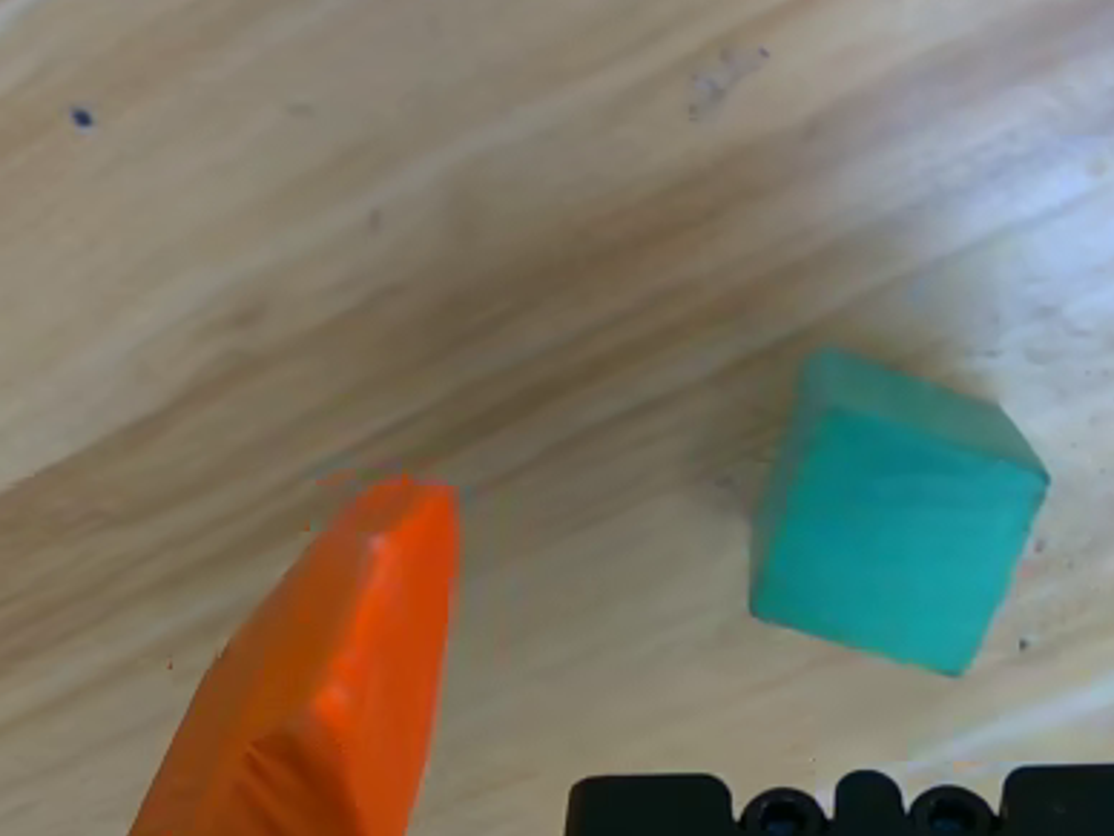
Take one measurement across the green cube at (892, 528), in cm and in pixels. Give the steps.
Actual size ≈ 5.1 cm
Endpoints: (854, 647), (938, 387)
Size in pixels = sqrt((938 - 854)^2 + (647 - 387)^2) = 273 px
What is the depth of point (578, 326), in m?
0.22
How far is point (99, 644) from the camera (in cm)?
24.8
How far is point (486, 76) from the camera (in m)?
0.21
